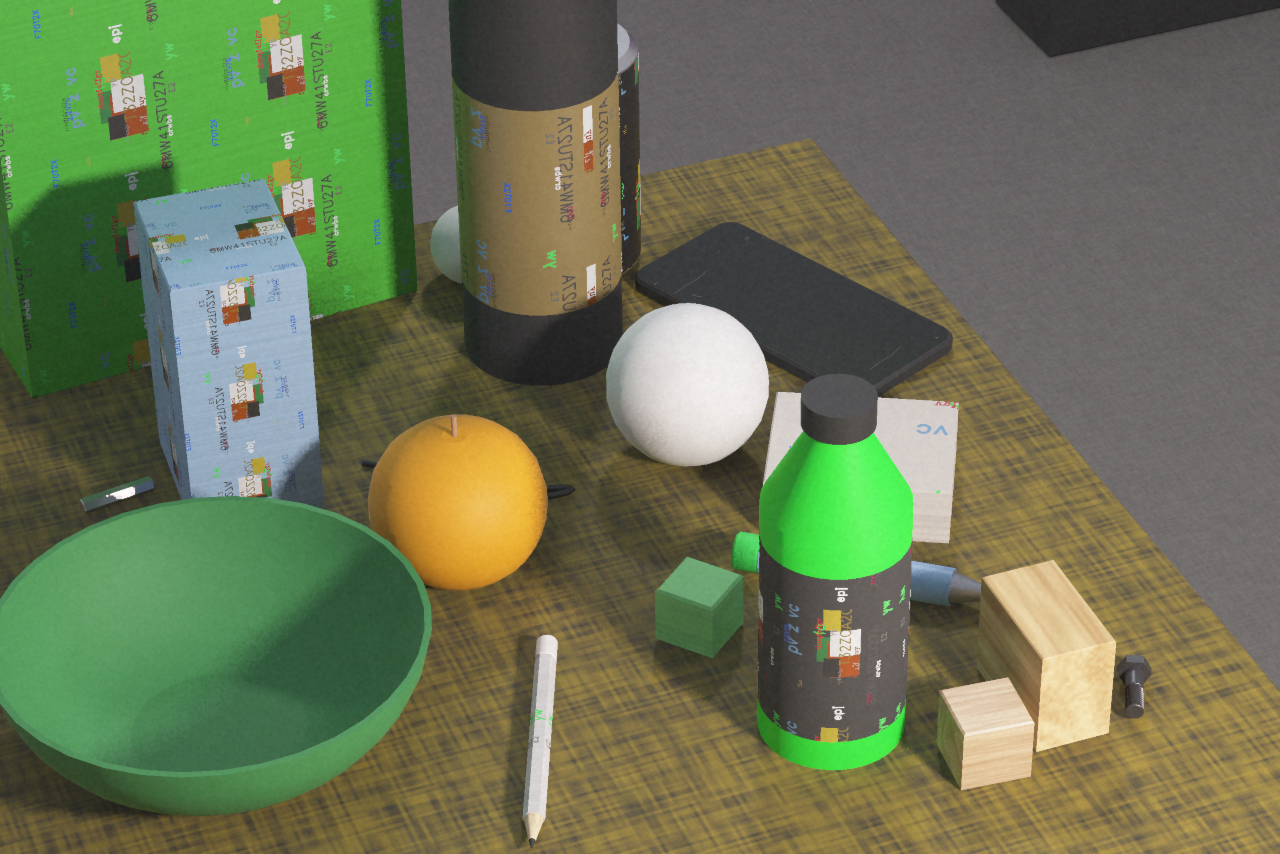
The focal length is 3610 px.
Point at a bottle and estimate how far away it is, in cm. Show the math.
Position in the image: (834, 586)
Edges: (759, 569), (910, 574)
Apparent span = √((910 − 759)² + (574 − 569)²) = 151 px
True span ≈ 6.0 cm
Depth = focal length × true span ÷ apparent span = 3610 × 6.0 ÷ 151 = 143.4 cm
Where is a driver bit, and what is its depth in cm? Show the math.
Position in the image: (117, 495)
Edges: (81, 506), (153, 482)
Apparent span = √((153 − 81)² + (506 − 482)²) = 76 px
True span ≈ 3.5 cm
Depth = focal length × true span ÷ apparent span = 3610 × 3.5 ÷ 76 = 166.2 cm
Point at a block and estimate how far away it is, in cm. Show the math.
Position in the image: (699, 607)
Edges: (685, 648), (712, 565)
Apparent span = √((712 − 685)² + (648 − 565)²) = 87 px
True span ≈ 3.7 cm
Depth = focal length × true span ÷ apparent span = 3610 × 3.7 ÷ 87 = 153.5 cm
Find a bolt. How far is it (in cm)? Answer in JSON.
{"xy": [1134, 683], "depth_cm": 150.4}
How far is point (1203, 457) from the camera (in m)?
2.77
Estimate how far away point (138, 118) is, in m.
1.64
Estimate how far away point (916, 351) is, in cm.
170.8
